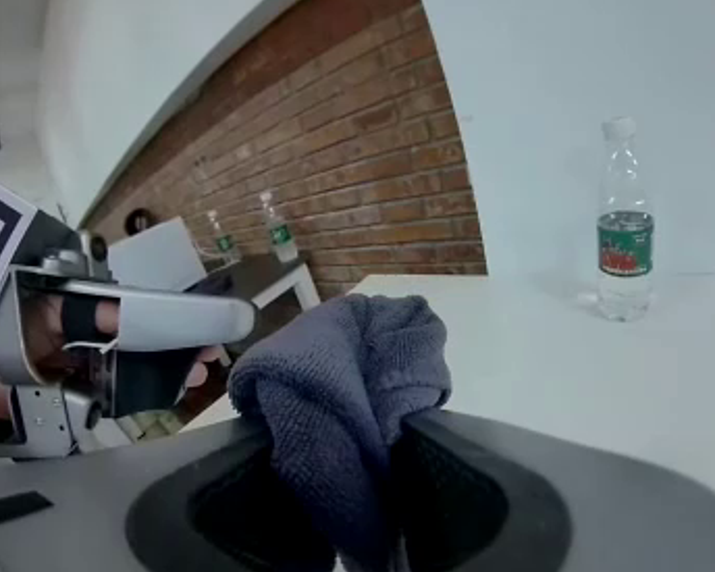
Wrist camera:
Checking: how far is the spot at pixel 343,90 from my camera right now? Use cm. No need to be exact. Somewhere near 66 cm.
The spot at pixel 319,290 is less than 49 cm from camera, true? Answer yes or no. no
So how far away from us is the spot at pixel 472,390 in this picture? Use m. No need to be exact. It's about 0.32 m away.
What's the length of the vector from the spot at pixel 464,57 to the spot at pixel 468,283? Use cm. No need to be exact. Roughly 35 cm in a straight line.
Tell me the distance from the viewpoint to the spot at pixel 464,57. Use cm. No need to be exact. I'd estimate 35 cm.
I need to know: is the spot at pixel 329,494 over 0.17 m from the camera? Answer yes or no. no
